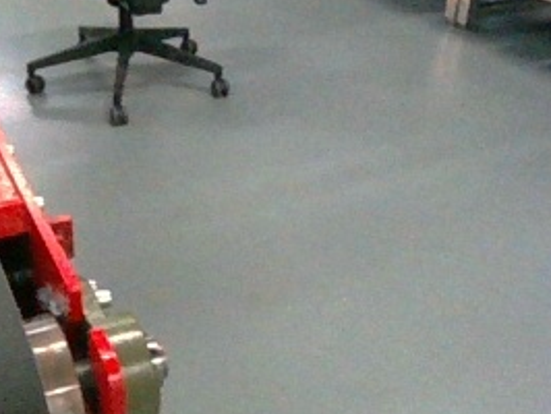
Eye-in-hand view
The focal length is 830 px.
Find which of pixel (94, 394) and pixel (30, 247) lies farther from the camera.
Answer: pixel (30, 247)
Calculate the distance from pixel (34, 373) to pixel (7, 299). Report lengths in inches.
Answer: 2.1
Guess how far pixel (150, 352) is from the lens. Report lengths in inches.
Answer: 18.2
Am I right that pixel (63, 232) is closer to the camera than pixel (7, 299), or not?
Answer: no
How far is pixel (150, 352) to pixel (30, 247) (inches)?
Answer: 5.1
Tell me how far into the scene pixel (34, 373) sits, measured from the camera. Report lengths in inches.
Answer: 16.6
